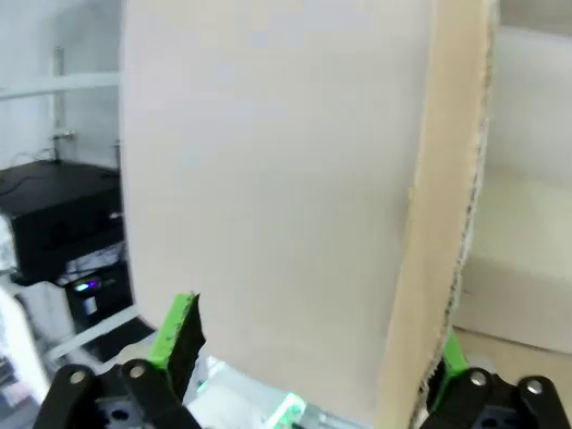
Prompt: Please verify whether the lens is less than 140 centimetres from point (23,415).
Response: no

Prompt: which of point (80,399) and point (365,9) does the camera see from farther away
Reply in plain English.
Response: Farther: point (365,9)

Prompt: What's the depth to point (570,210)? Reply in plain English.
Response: The camera is 23.2 centimetres from point (570,210).

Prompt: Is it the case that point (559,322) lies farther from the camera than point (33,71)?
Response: no

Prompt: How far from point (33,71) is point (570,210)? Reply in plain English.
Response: Estimated: 251.9 centimetres.

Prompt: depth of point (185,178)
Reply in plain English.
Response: The camera is 42.5 centimetres from point (185,178).

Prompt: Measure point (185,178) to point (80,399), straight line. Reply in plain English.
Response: Approximately 35.4 centimetres.

